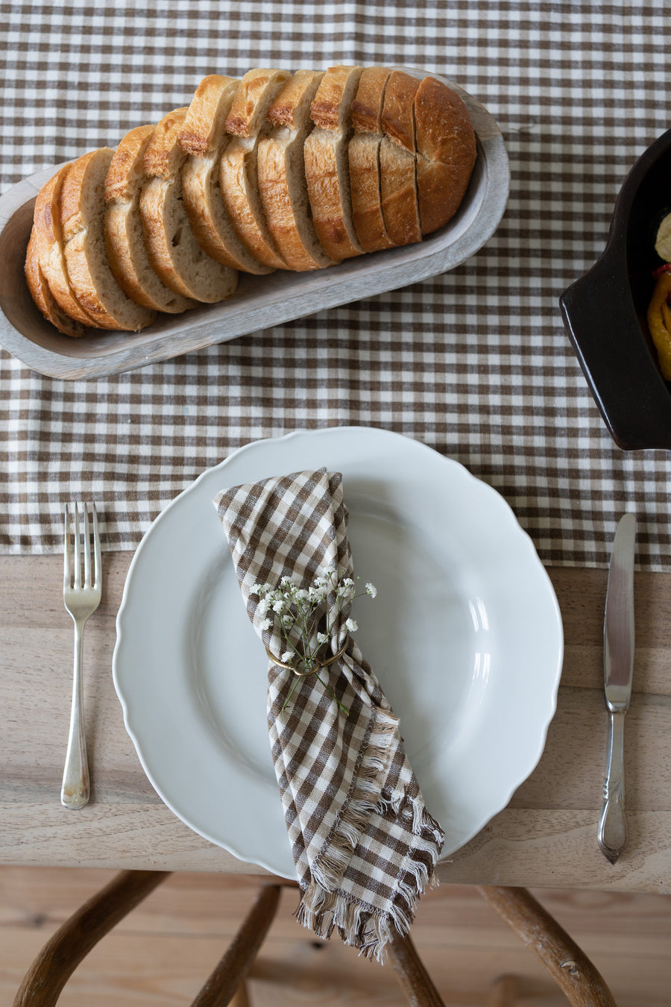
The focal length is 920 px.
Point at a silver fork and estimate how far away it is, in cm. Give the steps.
Position in the image: (78, 612)
Endpoints: (75, 805), (85, 503)
Size in the image = sqrt((85 - 75)^2 + (805 - 503)^2) = 302 px
Actual size ≈ 19.3 cm
Distance = focal length * actual size / size in the image = 920 * 19.3 / 302 = 58.8 cm
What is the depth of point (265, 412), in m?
0.62
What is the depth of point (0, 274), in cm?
55.6
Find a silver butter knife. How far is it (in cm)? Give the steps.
Position in the image: (616, 686)
Endpoints: (610, 861), (625, 514)
Size in the image = sqrt((625 - 610)^2 + (861 - 514)^2) = 347 px
Actual size ≈ 22.0 cm
Distance = focal length * actual size / size in the image = 920 * 22.0 / 347 = 58.3 cm
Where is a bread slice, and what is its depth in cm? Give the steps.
Position in the image: (245, 163)
Endpoints: (252, 71), (252, 253)
Size in the image = 253 - 71 = 182 px
Actual size ≈ 10.6 cm
Distance = focal length * actual size / size in the image = 920 * 10.6 / 182 = 53.6 cm
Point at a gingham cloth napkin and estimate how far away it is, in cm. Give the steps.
Position in the image: (331, 747)
Endpoints: (275, 480), (379, 955)
Size in the image = sqrt((379 - 275)^2 + (955 - 480)^2) = 486 px
Actual size ≈ 28.8 cm
Distance = focal length * actual size / size in the image = 920 * 28.8 / 486 = 54.5 cm
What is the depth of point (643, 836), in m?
0.58
